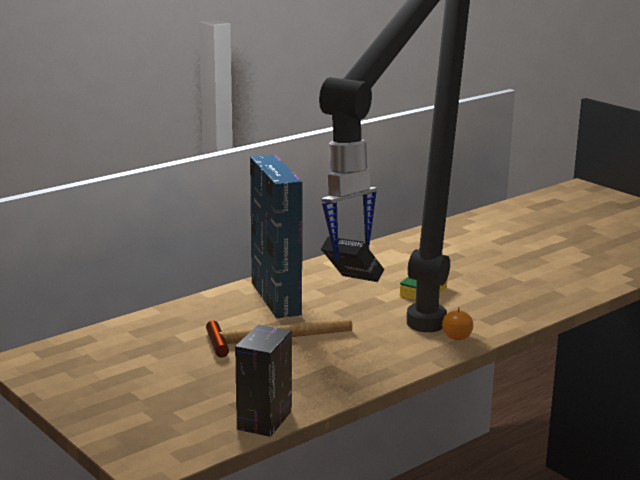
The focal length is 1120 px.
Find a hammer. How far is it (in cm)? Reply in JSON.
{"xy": [298, 330], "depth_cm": 218.5}
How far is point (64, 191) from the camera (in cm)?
241.5
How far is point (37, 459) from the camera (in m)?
2.571
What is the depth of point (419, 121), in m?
3.060
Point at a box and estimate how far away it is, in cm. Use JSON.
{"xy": [263, 380], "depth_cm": 181.8}
